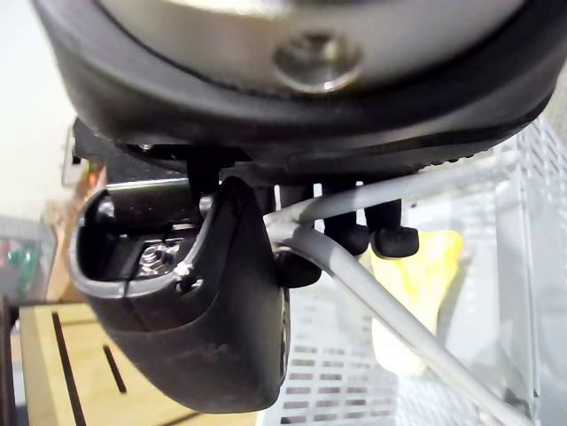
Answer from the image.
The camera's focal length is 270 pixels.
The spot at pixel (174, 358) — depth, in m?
0.062 m

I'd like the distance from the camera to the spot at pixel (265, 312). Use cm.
7.9 cm

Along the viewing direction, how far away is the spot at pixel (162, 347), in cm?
5.9 cm

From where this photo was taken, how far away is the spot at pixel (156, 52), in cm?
4.2 cm

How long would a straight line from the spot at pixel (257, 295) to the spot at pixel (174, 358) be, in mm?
24 mm

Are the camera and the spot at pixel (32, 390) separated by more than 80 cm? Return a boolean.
false

